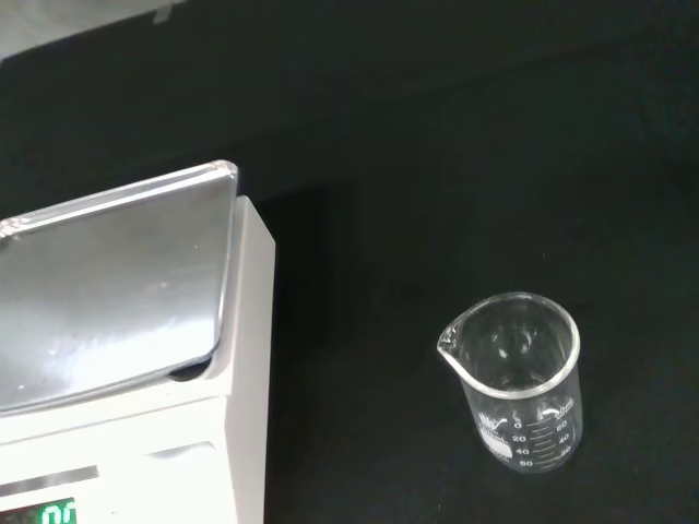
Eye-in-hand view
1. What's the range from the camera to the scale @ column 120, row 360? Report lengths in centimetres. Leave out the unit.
34.6
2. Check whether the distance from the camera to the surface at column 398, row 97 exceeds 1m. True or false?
False.
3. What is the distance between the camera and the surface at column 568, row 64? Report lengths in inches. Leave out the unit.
20.2
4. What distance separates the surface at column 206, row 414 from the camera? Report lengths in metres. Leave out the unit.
0.325
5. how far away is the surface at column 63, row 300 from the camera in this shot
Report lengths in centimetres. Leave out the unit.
39.1
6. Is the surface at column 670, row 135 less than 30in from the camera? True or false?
True.
